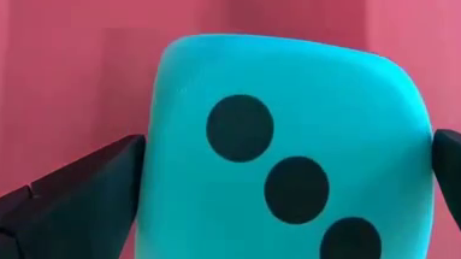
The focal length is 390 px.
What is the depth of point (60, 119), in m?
0.167
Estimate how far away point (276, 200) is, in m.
0.097
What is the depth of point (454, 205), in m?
0.098
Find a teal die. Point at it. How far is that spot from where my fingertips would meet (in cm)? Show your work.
Where the fingertips would meet: pixel (299, 155), depth ≈ 10.9 cm
Teal die: pixel (288, 176), depth ≈ 9.8 cm
Forward = object depth − fingertip depth = 9.8 − 10.9 = -1.1 cm
Right of the fingertips ≈ -0.4 cm
Down from the fingertips ≈ 0.3 cm
Total distance = √(forward² + right² + down²) = √((-1.1)² + (-0.4)² + 0.3²) = 1.2 cm
